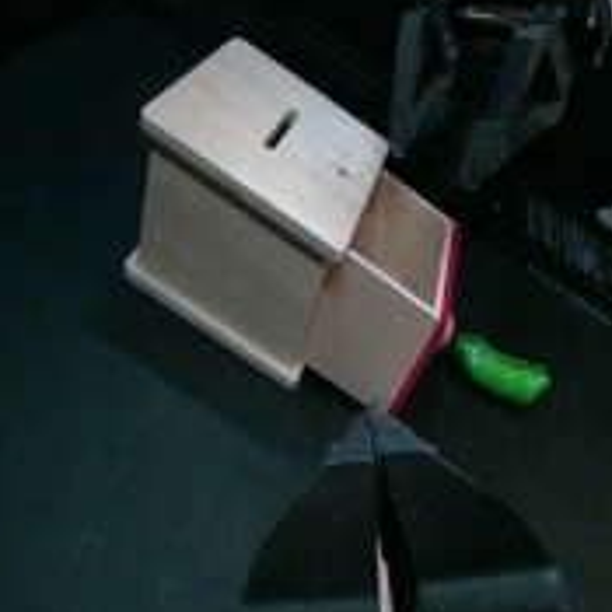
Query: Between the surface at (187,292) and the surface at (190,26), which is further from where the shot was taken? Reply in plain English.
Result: I'd go with the surface at (190,26).
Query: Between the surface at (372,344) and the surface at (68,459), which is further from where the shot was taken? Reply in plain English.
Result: I'd go with the surface at (372,344).
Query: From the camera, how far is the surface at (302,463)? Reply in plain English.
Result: The depth is 0.379 m.
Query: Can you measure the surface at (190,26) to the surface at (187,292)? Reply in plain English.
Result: Around 0.354 m, point to point.
